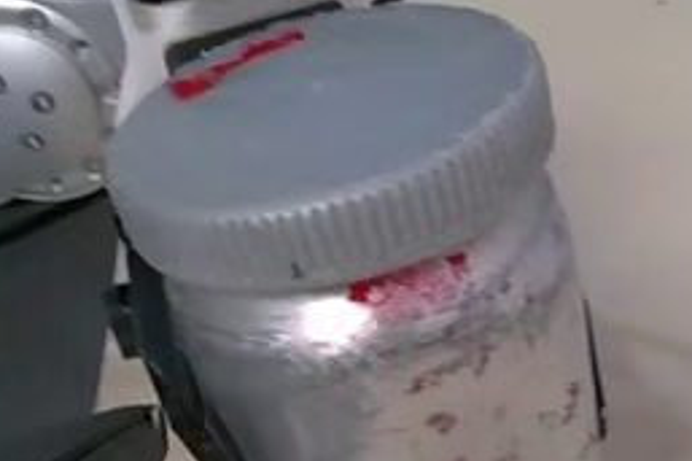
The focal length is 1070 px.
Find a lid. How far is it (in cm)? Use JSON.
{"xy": [340, 146], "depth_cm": 10.7}
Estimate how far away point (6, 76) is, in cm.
25.6
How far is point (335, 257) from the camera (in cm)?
10.3
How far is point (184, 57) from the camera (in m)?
0.196
